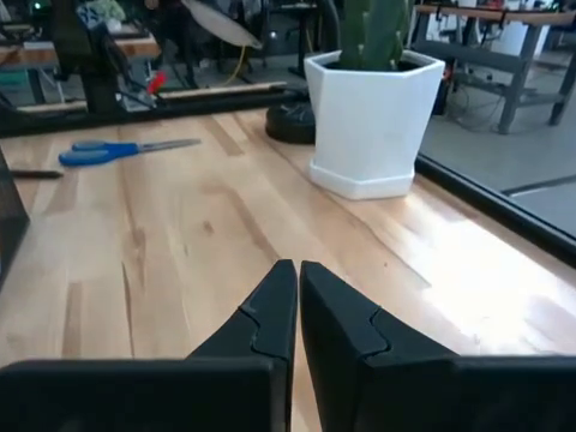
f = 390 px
Q1. How far back from the lens is the spot at pixel <527, 147>?
A1. 250.5 centimetres.

Q2. depth of the spot at pixel <190, 217>
A2. 39.9 centimetres.

Q3. What depth does the camera see the spot at pixel <551, 78> at?
A3. 364.2 centimetres.

Q4. How far off is the spot at pixel <352, 215> from whoever took this picture?
A4. 40.7 centimetres.

Q5. How far does the camera sit from the spot at pixel <340, 148>?
A5. 41.9 centimetres.

Q6. Give the depth of the spot at pixel <107, 27> relative to the camera.
A6. 57.8 centimetres.

Q7. Estimate how far the spot at pixel <76, 117> lies from the spot at pixel <340, 148> in the physical scene.
A7. 46.8 centimetres.

